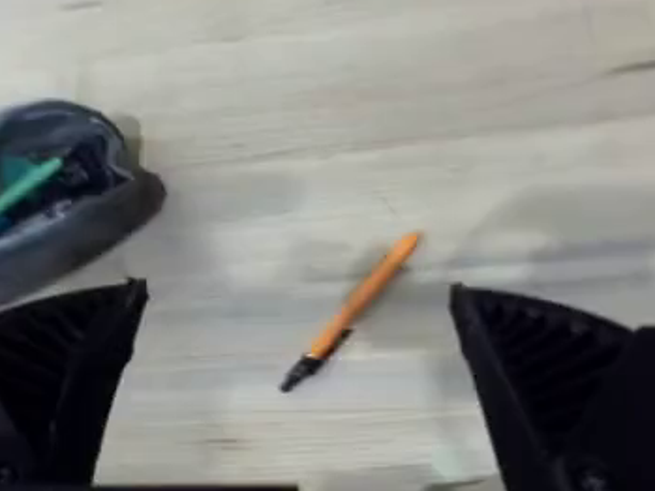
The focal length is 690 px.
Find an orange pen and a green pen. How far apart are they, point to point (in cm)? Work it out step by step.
Orange pen: pixel (396, 257), depth ≈ 47.0 cm
Green pen: pixel (38, 175), depth ≈ 48.7 cm
Gap across the image ≈ 25.8 cm
Depth gap = 48.7 − 47.0 = 1.7 cm
Total distance = √(gap across the image² + depth gap²) = √(25.8² + 1.7²) = 25.9 cm
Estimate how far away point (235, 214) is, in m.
0.501
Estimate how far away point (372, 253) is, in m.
0.480
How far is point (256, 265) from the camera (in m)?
0.498
